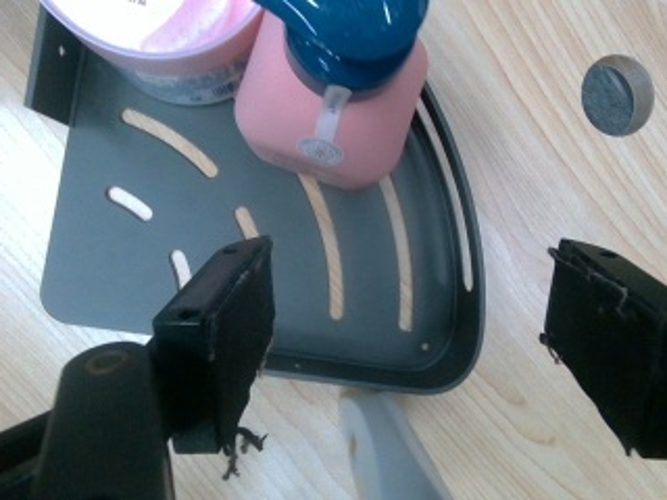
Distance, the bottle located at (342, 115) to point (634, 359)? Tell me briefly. Best guess: 10.9 centimeters.
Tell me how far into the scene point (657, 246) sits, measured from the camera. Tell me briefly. About 27.1 centimeters from the camera.
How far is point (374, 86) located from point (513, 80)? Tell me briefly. Just about 17.3 centimeters.
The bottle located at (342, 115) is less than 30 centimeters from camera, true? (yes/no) Yes
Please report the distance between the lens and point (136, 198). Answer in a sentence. The camera is 24.5 centimeters from point (136, 198).
